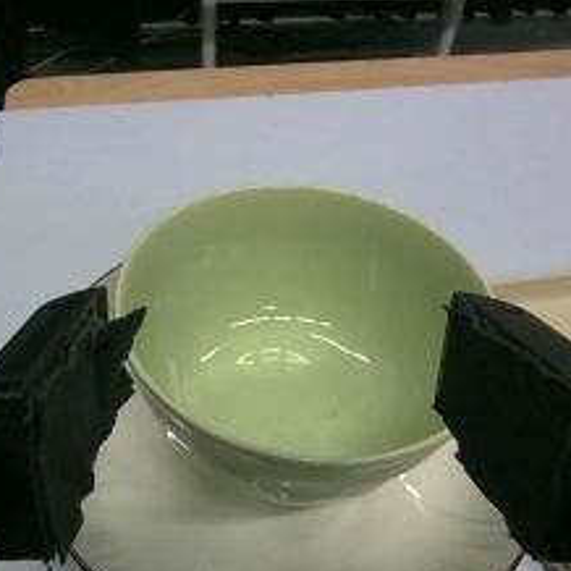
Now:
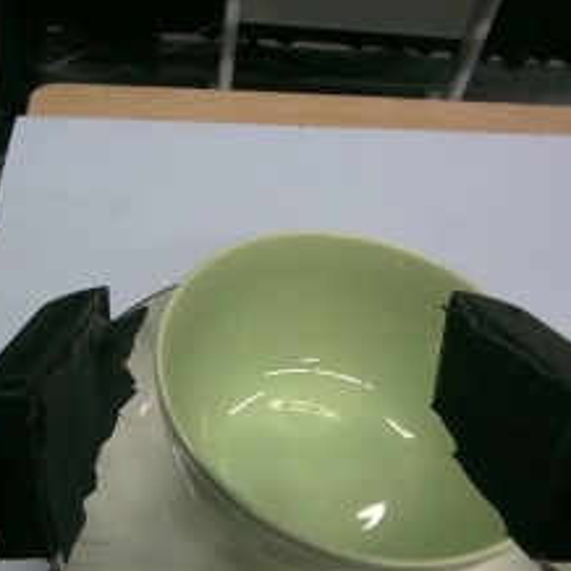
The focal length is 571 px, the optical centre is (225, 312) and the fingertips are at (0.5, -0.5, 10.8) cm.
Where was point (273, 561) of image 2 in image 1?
[256, 490]
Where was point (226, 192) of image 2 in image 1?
[197, 164]
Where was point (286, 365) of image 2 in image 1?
[253, 315]
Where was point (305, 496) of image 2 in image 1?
[279, 428]
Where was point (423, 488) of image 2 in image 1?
[383, 406]
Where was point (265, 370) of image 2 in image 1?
[232, 321]
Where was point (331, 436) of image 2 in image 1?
[301, 377]
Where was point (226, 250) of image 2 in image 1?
[180, 208]
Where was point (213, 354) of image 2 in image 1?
[178, 308]
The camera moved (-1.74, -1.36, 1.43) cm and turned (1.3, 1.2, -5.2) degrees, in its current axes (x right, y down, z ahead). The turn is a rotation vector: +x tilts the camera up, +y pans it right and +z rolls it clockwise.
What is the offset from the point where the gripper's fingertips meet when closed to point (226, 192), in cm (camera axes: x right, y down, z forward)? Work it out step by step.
Match in image 1: (197, 164)
Lens distortion: small
Corrected for the turn = (197, 164) rotated by (-1.3, -1.2, 5.2) degrees = (198, 175)
Disparity in x = 198 - 226 = -28 px
Pixels from centre = 198 - 225 = -27 px
Depth = (focal length · move right - pixels from centre · move ahead) / disparity = (571 · (-1.74) - (-27) · 1.43) / (-28) = (-993.54 - (-38.61)) / (-28) = -954.93 / (-28) = 34.1 cm
Right of the camera = (x - centre x) · depth / focal length = (226 - 225) · 34.1 / 571 = 0.1 cm
Down from the camera = (y - centre y) · depth / focal length = (192 - 312) · 34.1 / 571 = -7.2 cm
Offset = (right, down, depth) - fingertips = (0.1, -7.2, 34.1) - (0.5, -0.5, 10.8) = (-0.4, -6.7, 23.3) cm
Between the fingers? no
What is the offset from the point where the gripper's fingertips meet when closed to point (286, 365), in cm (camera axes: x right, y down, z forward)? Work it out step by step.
Match in image 1: (253, 315)
Lens distortion: small
Corrected for the turn = (253, 315) rotated by (-1.3, -1.2, 5.2) degrees = (240, 330)
Disparity in x = 240 - 286 = -46 px
Pixels from centre = 240 - 225 = 15 px
Depth = (focal length · move right - pixels from centre · move ahead) / disparity = (571 · (-1.74) - 15 · 1.43) / (-46) = (-993.54 - 21.45) / (-46) = -1014.99 / (-46) = 22.1 cm
Right of the camera = (x - centre x) · depth / focal length = (286 - 225) · 22.1 / 571 = 2.4 cm
Down from the camera = (y - centre y) · depth / focal length = (365 - 312) · 22.1 / 571 = 2.1 cm
Offset = (right, down, depth) - fingertips = (2.4, 2.1, 22.1) - (0.5, -0.5, 10.8) = (1.9, 2.6, 11.3) cm
Between the fingers? no
